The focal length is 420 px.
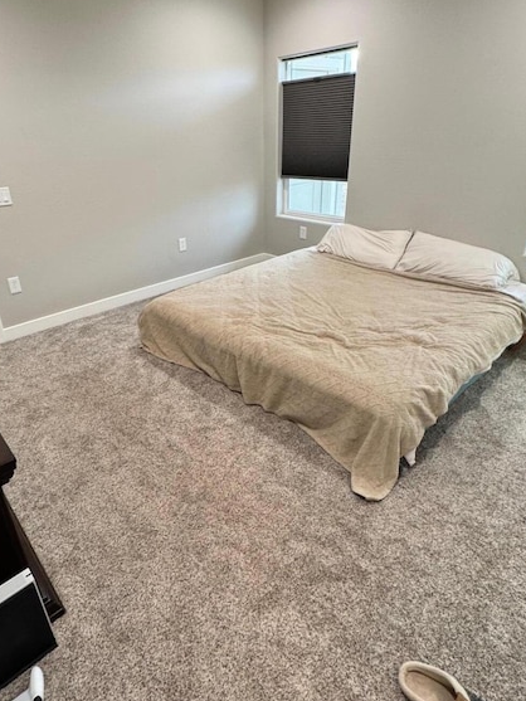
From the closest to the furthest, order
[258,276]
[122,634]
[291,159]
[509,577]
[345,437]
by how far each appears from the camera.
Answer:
[122,634]
[509,577]
[345,437]
[258,276]
[291,159]

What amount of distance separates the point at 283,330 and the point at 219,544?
1150 millimetres

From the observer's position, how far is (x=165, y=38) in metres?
3.32

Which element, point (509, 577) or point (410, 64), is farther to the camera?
point (410, 64)

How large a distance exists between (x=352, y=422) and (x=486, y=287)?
5.14ft

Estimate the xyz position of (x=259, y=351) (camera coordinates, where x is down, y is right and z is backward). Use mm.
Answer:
(-1, -29, -2221)

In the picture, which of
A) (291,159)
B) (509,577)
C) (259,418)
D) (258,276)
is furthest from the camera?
(291,159)

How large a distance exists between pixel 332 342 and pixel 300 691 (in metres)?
1.43

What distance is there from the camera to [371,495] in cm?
186

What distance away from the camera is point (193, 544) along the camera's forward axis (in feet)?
5.39

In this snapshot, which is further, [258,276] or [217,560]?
[258,276]

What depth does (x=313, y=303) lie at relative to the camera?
2.68 meters

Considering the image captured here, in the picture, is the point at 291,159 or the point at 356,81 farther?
the point at 291,159

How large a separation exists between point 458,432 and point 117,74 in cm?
350

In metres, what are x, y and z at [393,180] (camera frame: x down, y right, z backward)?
(-1.41, 1.05, -3.51)

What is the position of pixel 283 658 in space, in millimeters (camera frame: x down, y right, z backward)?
(920, 52, -1325)

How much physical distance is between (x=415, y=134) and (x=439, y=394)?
2326 mm

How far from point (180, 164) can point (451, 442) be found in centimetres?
320

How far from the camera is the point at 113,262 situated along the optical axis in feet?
11.9

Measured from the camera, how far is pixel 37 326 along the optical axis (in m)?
3.31

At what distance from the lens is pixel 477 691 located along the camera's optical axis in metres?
1.29

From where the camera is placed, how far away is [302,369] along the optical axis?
208 centimetres

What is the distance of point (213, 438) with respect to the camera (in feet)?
7.15
